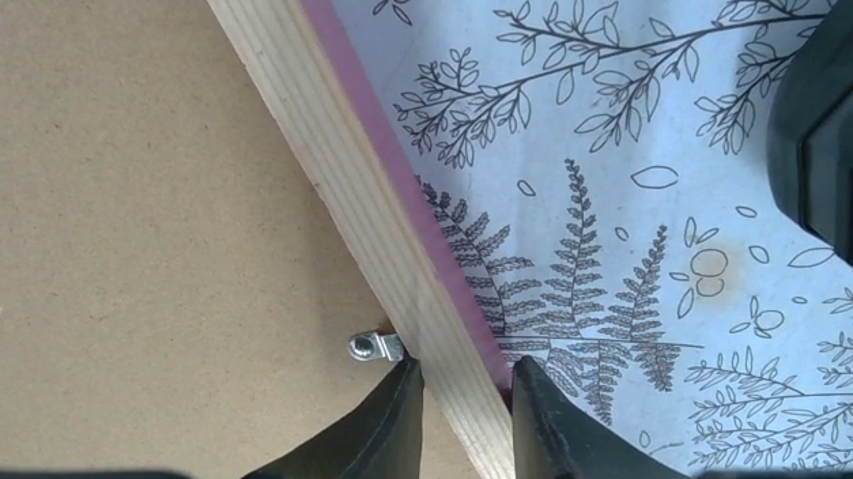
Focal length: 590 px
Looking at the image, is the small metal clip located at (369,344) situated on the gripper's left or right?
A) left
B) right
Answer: A
